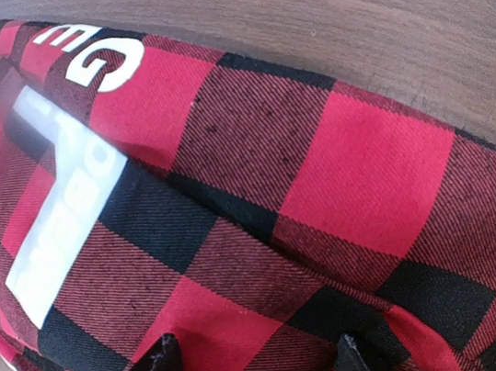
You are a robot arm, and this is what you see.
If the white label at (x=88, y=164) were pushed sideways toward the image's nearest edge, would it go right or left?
left
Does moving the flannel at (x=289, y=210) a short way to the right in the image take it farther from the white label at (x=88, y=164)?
yes
